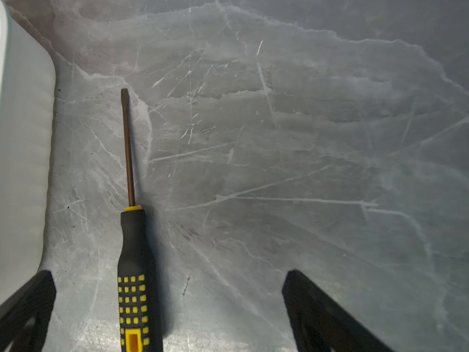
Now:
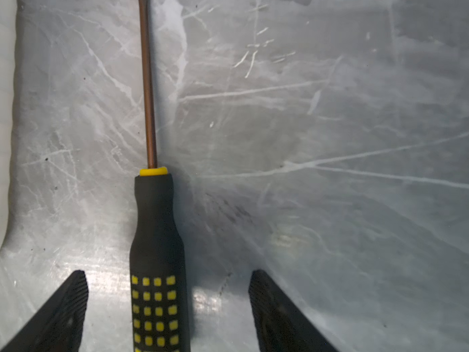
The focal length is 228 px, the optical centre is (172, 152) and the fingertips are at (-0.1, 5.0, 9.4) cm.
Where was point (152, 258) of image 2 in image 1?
[129, 263]
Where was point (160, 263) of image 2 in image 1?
[134, 266]
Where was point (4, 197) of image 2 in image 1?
[41, 235]
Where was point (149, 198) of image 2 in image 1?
[129, 225]
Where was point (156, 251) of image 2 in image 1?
[131, 258]
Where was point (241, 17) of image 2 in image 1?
[182, 108]
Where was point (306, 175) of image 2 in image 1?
[231, 203]
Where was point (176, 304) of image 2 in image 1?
[145, 294]
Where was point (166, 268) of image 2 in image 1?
[138, 269]
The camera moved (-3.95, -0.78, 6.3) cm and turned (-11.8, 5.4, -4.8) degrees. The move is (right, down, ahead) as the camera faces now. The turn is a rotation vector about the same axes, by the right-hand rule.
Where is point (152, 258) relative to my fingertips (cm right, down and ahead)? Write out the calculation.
Same point in image 1: (129, 263)
Lens distortion: small, but non-square pixels can throw off triangulation
Depth ~ 9.7 cm
Right of the camera ~ -0.9 cm
Down from the camera ~ 4.2 cm
From the fingertips = (right, down, depth) - fingertips = (-0.9, 4.2, 9.7) - (-0.1, 5.0, 9.4) = (-0.8, -0.8, 0.3) cm
Between the fingers? maybe
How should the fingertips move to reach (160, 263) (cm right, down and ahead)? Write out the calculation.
Same point in image 1: (134, 266)
Lens distortion: small
With the camera's turn undone = (134, 266) rotated by (11.8, -5.4, 4.8) degrees = (108, 210)
Parallax in y = 210 - 263 = -53 px
Pixels from centre = 210 - 152 = 58 px
Depth = (focal length * move down - pixels from centre * move ahead) / parallax = (228 * (-0.78) - 58 * 6.3) / (-53) = (-177.84 - 365.4) / (-53) = -543.24 / (-53) = 10.2 cm
Right of the camera ~ -0.6 cm
Down from the camera ~ 4.7 cm
From the fingertips = (right, down, depth) - fingertips = (-0.6, 4.7, 10.2) - (-0.1, 5.0, 9.4) = (-0.5, -0.3, 0.8) cm
Between the fingers? maybe
